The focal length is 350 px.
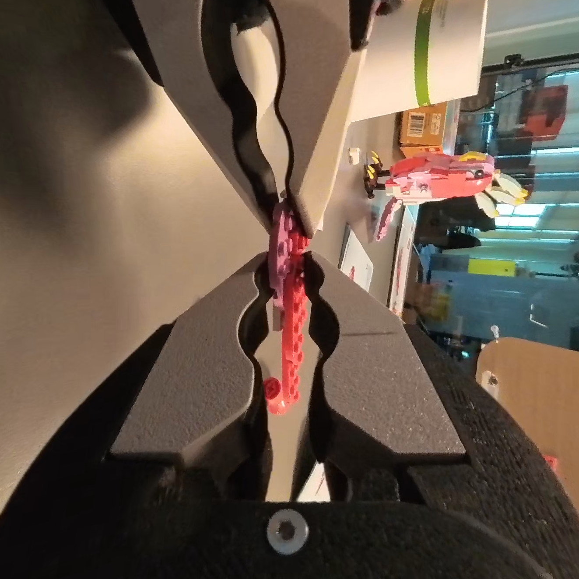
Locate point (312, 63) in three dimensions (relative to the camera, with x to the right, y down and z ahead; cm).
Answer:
(0.6, -6.2, 9.5)

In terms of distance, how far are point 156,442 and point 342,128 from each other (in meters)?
0.097

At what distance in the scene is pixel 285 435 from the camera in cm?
29.3

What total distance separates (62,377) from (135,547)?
0.094m

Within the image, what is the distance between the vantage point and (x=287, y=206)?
4.94 inches

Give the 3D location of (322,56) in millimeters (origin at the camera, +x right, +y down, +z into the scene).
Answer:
(9, -62, 94)

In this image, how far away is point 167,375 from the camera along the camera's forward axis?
0.264 feet

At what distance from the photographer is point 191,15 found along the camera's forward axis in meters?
0.099

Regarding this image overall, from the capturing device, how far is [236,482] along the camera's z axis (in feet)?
0.700

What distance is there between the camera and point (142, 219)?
5.70 inches

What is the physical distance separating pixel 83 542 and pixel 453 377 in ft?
0.246

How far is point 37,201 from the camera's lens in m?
0.110

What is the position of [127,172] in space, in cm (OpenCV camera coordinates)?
(-6.3, -4.5, 13.6)

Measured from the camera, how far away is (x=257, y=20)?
124mm

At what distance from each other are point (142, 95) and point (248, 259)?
102mm

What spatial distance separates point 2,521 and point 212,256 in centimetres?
14.1

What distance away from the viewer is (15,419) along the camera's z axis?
11.1cm
